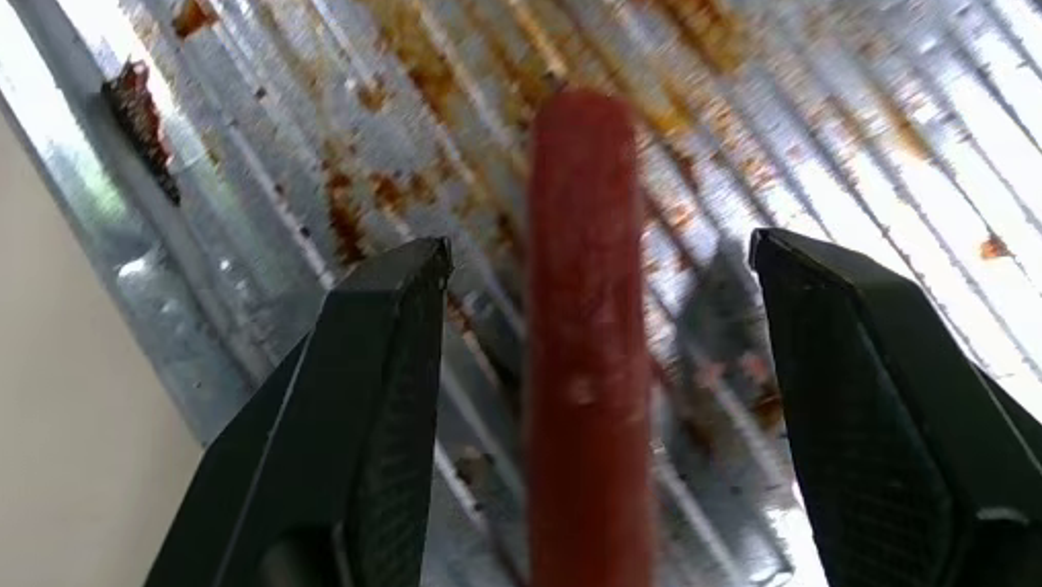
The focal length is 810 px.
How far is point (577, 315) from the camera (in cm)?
10.4
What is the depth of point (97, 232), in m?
0.12
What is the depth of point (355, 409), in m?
0.07
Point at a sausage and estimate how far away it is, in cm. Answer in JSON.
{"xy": [591, 296], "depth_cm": 10.5}
